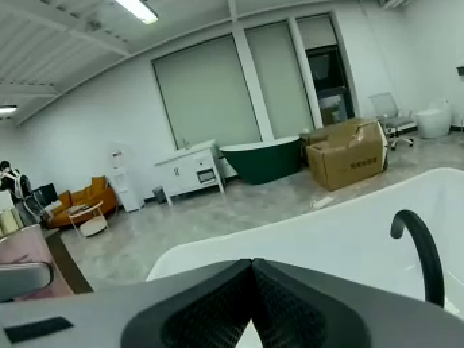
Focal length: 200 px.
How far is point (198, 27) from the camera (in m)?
2.92
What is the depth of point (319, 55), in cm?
344.7
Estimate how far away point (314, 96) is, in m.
3.44
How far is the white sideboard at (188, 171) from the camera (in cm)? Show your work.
Physical size: about 66.6 cm
Opposite edges: (184, 149), (193, 190)
Size in the image = sqrt((193 - 184)^2 + (190 - 149)^2) = 42 px
Depth = focal length * physical size / size in the image = 200 * 66.6 / 42 = 317.1 cm
